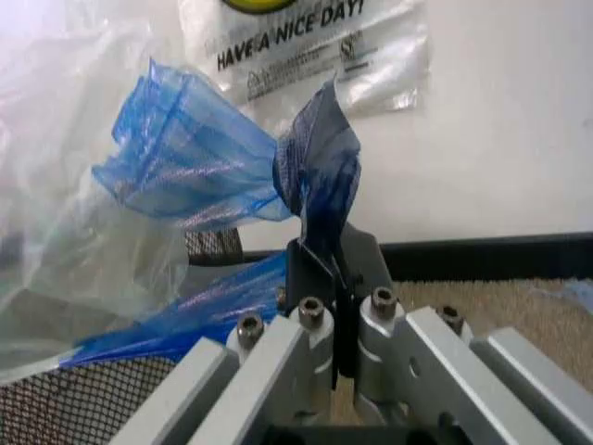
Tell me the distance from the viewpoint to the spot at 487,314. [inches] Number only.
15.1
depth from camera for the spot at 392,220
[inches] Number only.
17.6
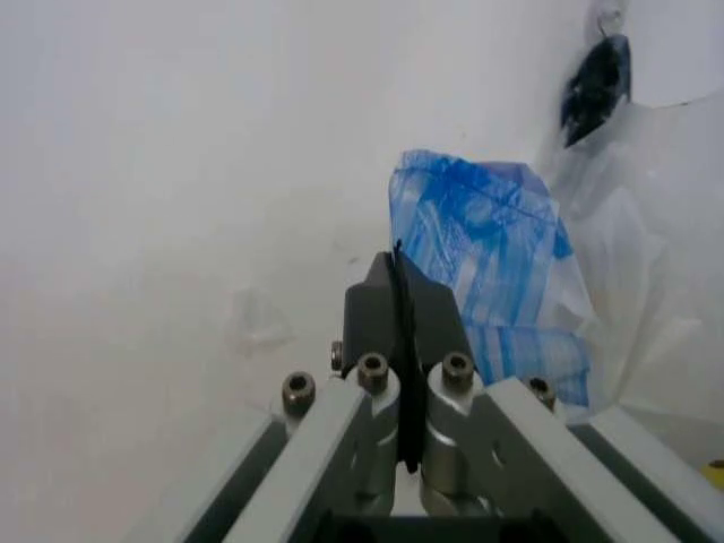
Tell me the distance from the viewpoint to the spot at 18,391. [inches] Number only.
16.0
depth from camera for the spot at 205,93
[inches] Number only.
12.9
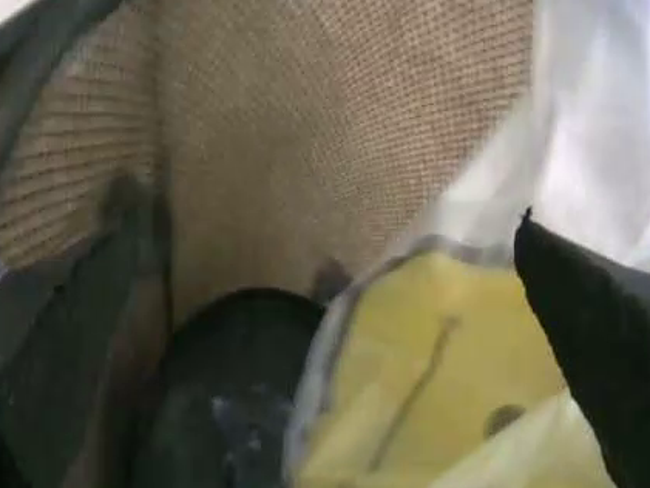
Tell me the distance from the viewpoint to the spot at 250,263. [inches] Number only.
16.2
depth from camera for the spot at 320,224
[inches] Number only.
17.9
